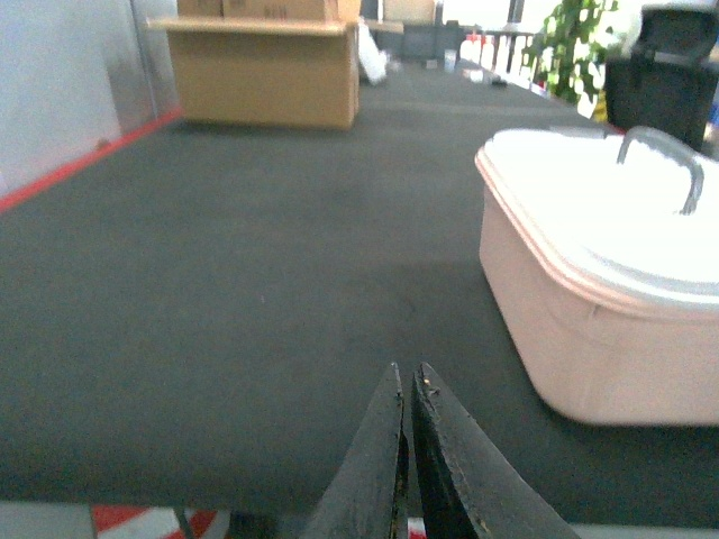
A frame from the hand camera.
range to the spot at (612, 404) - 0.341 meters
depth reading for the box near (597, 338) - 0.303 meters
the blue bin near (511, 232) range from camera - blue bin not visible
